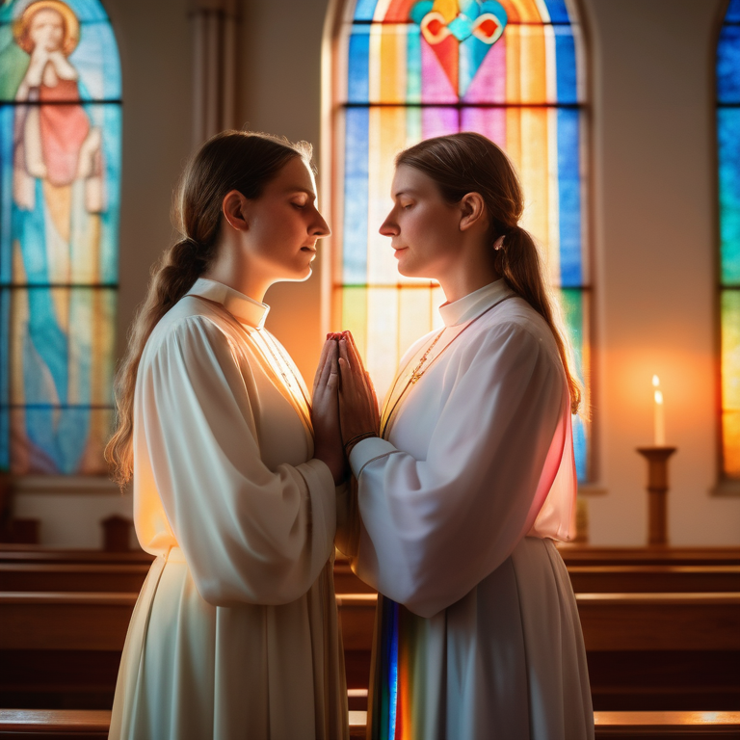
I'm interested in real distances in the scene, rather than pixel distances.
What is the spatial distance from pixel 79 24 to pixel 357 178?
110 inches

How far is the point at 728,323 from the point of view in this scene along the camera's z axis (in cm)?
635

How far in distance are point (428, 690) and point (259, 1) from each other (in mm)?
5974

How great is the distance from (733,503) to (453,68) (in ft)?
14.4

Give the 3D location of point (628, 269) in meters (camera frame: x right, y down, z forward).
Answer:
(2.14, -0.83, 6.20)

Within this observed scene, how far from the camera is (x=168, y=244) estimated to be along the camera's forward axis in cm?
611

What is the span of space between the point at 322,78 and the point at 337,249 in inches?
55.0

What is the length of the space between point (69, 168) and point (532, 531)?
598 centimetres

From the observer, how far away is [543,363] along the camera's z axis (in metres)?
1.69

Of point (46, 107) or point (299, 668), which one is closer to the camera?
point (299, 668)

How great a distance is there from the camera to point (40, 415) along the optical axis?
6441 millimetres

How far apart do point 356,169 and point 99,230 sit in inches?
90.2

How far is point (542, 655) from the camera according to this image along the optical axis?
1668mm

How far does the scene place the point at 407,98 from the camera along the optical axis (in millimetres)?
6645

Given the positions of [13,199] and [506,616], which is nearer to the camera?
[506,616]

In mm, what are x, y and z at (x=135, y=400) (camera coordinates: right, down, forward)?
(-545, 71, 1741)

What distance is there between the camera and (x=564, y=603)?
1.77 metres

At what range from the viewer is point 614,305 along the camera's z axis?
245 inches

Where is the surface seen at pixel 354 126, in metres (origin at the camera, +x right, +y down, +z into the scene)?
(-0.14, -2.14, 6.60)

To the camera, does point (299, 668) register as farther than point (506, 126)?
No

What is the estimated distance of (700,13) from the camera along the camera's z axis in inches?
245
